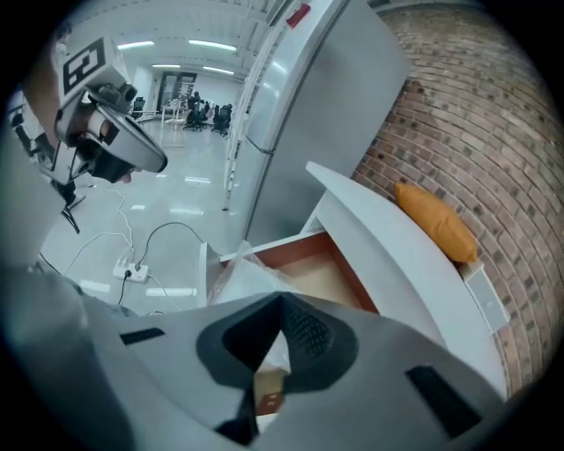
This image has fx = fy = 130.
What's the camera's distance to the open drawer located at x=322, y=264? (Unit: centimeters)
35.2 centimeters

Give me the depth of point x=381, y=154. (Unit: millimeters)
589 millimeters

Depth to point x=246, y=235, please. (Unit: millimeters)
752 millimeters

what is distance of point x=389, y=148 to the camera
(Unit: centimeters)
54.3 centimeters

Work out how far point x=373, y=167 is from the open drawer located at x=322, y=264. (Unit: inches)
26.2 inches

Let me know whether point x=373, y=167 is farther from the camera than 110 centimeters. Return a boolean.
False

